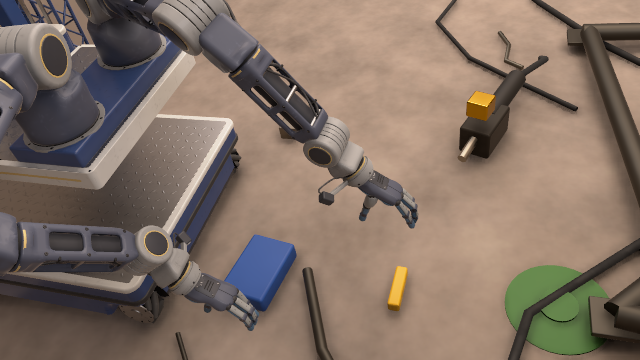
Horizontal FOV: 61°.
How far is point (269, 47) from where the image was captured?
7.104 ft

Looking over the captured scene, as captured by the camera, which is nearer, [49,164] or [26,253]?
[26,253]

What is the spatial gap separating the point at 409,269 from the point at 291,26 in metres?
1.33

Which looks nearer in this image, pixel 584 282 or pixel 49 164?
pixel 49 164

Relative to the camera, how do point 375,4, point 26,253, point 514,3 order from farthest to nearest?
point 375,4 → point 514,3 → point 26,253

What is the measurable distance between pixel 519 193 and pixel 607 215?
212 millimetres

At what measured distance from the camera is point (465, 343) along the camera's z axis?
45.13 inches

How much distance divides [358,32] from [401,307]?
49.99 inches

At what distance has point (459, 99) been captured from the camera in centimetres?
174.5

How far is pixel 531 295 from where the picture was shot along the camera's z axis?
1.19 meters

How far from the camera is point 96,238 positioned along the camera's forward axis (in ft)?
2.84

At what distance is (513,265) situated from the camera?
1267 mm

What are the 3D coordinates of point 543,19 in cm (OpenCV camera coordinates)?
(83.6, -60.0, 201.5)

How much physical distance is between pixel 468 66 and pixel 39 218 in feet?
4.64

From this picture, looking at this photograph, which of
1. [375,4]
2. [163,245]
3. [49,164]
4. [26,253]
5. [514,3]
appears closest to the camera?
[26,253]

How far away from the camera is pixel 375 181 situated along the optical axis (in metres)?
1.03

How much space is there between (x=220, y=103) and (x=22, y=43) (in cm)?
103.7

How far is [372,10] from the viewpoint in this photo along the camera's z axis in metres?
2.26

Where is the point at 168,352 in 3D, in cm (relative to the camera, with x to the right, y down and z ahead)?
(-34.8, 39.6, 123.6)

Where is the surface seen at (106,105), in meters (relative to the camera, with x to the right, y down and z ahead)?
(-0.434, -0.152, 1.096)

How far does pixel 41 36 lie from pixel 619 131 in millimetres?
1377

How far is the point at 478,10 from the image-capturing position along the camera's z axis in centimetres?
213.2

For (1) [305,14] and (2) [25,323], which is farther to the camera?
(1) [305,14]
